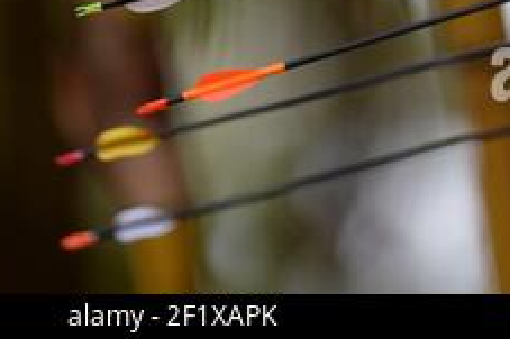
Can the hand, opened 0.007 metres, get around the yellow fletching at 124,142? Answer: no
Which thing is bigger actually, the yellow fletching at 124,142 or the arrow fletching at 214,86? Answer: arrow fletching
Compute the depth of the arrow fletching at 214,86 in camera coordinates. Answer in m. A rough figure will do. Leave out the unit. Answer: 1.5
